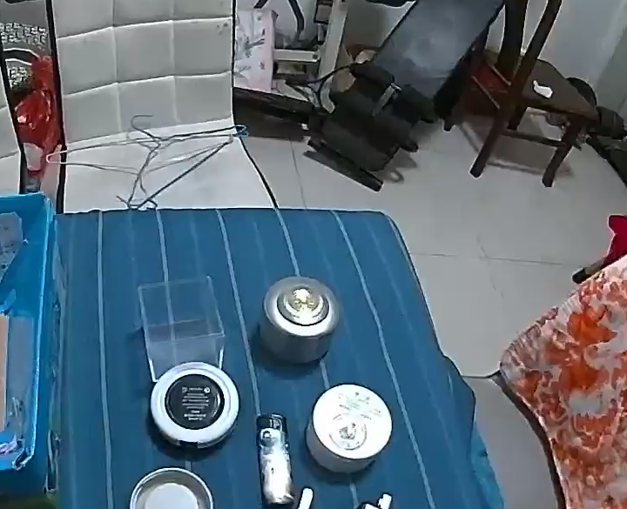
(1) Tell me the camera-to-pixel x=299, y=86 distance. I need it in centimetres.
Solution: Roughly 226.3cm.
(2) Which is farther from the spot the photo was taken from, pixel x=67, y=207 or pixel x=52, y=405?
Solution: pixel x=67, y=207
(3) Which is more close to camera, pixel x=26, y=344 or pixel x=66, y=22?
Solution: Pixel x=26, y=344 is the nearer one.
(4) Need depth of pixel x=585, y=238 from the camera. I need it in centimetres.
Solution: About 199.4cm.
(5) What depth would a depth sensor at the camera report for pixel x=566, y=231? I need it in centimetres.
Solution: Pixel x=566, y=231 sits about 199.1cm away.
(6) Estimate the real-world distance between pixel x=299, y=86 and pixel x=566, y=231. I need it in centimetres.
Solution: Straight line: 124.7cm.
